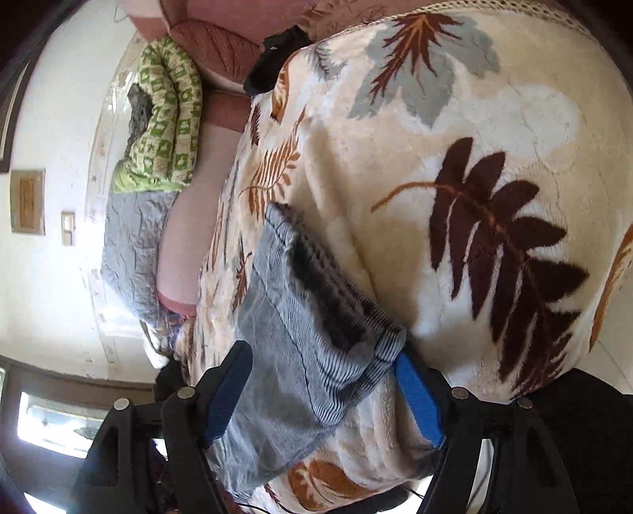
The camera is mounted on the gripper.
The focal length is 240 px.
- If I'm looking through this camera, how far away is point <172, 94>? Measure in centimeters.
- Roughly 40 centimeters.
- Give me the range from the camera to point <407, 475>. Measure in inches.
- That's 4 inches.
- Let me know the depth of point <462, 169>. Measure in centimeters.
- Somewhere near 8 centimeters.
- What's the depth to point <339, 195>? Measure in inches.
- I'd estimate 6 inches.
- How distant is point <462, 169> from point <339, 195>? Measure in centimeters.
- About 8 centimeters, straight-line.
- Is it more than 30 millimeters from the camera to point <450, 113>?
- yes
